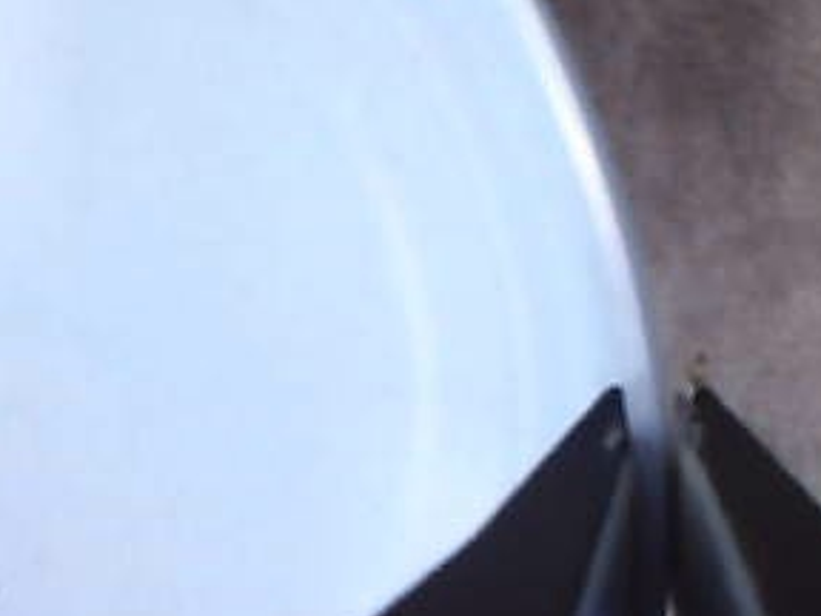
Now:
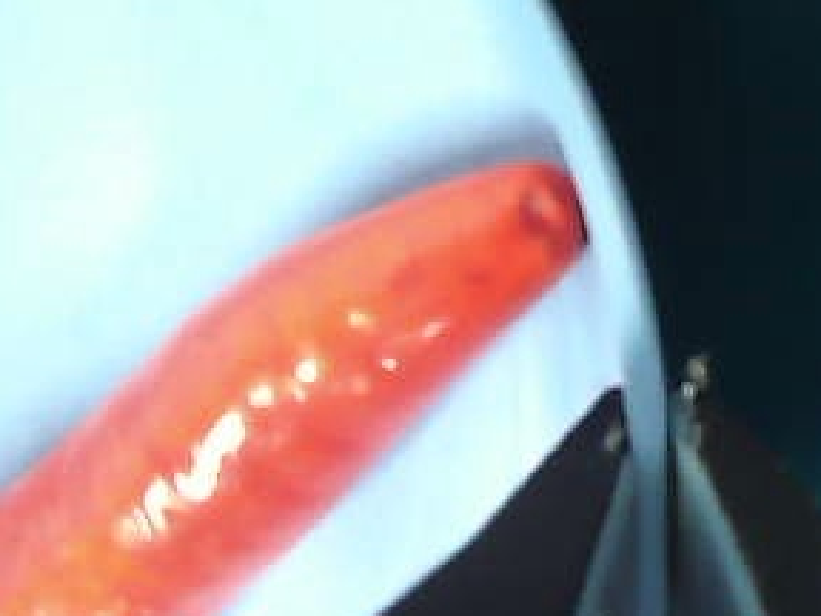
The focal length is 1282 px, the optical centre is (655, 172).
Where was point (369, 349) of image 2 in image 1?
out of view
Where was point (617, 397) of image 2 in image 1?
on the gripper
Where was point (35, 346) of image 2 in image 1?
out of view
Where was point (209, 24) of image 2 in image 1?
out of view
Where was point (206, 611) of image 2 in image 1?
out of view
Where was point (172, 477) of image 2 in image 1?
out of view
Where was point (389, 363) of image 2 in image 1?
out of view
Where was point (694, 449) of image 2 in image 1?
on the gripper
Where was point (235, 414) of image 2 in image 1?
out of view
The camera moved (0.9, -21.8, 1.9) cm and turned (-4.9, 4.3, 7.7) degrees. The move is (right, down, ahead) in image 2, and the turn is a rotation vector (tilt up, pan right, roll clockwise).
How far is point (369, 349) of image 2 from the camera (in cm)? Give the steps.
In image 1: out of view, so can't triangulate
Depth ≈ 15.1 cm
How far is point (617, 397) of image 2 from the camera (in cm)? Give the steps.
In image 1: it moves with the camera, so can't triangulate
Depth ≈ 12.4 cm
